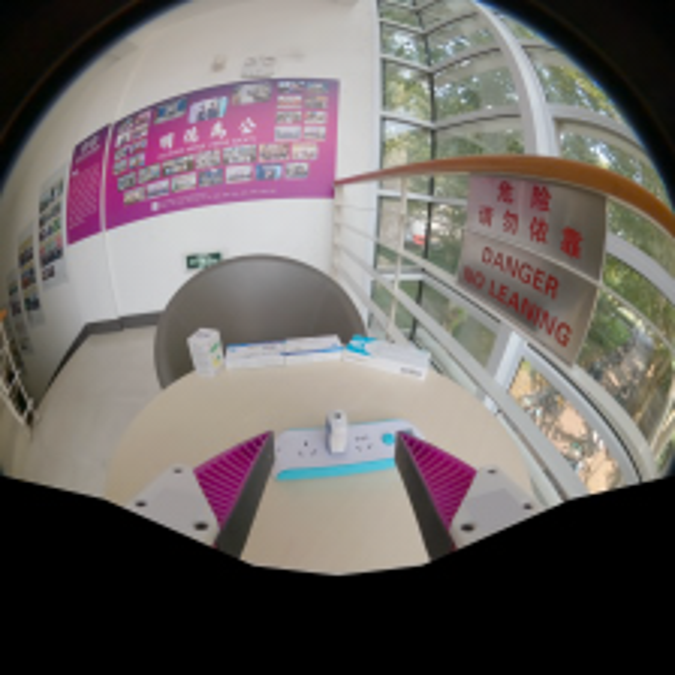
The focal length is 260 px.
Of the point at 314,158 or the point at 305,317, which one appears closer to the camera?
the point at 305,317

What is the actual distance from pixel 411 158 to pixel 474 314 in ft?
5.157

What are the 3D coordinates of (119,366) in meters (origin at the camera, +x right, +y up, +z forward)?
(-1.790, -0.242, 1.572)

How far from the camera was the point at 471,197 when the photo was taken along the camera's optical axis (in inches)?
20.73

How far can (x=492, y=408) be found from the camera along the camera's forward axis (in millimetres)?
1622

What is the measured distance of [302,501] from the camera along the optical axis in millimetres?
252

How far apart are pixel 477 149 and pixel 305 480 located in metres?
2.350

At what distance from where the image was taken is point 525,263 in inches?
16.12

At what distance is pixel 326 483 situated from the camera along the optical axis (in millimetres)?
275

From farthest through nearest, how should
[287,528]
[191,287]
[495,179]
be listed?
[191,287] > [495,179] > [287,528]

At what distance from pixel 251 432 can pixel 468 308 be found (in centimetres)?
196.7

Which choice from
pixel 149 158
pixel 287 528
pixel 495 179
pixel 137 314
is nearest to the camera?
pixel 287 528

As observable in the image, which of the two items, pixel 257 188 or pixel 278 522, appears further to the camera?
pixel 257 188

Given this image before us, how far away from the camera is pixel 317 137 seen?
167.3cm

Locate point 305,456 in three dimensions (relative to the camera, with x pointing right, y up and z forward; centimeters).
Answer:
(-3.6, -13.6, 27.7)

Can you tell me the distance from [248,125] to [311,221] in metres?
1.046

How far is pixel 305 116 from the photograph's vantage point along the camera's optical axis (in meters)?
1.546

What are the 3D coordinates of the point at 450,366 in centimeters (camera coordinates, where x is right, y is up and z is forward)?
(110.1, -28.9, 241.1)

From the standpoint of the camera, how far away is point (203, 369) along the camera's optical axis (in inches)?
16.75

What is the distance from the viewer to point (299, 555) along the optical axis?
0.191 metres

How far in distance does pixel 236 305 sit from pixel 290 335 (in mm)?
259

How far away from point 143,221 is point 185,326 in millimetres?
1663

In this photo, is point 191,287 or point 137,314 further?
point 137,314
